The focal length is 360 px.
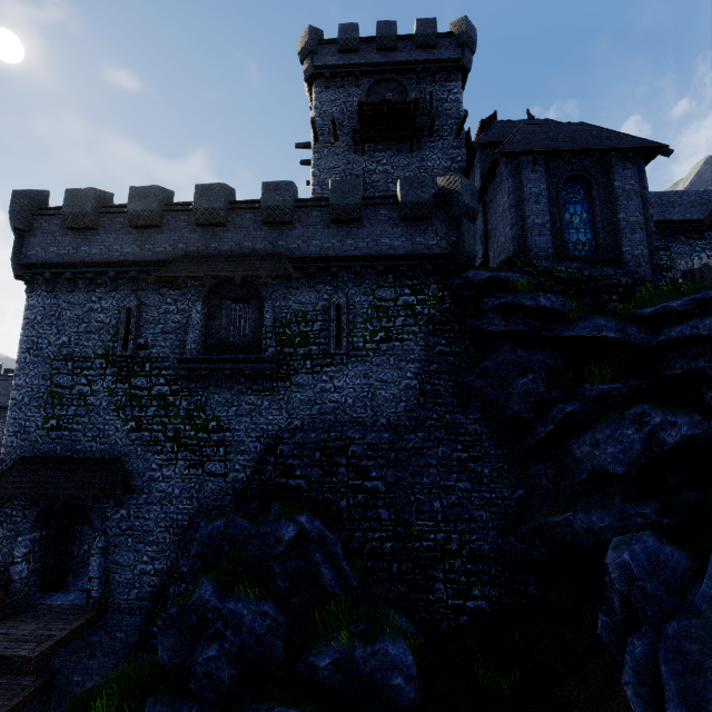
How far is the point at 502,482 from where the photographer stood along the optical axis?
43.1 ft

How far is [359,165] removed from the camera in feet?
74.4

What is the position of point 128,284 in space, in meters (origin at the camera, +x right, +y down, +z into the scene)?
(-10.28, -3.24, 16.09)

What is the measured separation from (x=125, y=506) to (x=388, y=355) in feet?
40.7

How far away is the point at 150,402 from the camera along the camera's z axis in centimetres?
1514

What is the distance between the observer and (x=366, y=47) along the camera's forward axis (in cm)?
2356

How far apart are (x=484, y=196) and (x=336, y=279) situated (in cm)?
935

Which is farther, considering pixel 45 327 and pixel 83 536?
pixel 83 536

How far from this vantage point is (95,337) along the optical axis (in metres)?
15.8

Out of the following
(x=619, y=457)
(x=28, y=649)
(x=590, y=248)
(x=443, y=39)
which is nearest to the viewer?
(x=619, y=457)

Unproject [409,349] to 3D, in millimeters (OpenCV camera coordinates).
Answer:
(2258, -256, 14898)

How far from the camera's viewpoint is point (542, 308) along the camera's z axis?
516 inches

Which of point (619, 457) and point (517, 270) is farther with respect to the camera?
point (517, 270)

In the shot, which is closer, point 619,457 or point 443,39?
point 619,457

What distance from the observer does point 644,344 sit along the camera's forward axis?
38.3 feet

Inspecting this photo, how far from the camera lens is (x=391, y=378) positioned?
48.4 ft

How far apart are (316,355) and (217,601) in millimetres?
8873

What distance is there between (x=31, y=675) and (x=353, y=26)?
36957 mm

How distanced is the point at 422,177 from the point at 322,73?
14850mm

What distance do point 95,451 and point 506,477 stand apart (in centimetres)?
1661

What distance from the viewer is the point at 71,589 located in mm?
15133

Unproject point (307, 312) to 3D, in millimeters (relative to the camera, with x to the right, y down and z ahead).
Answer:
(-2096, -1904, 15422)

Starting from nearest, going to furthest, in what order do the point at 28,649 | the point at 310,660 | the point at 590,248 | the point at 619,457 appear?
1. the point at 310,660
2. the point at 619,457
3. the point at 28,649
4. the point at 590,248
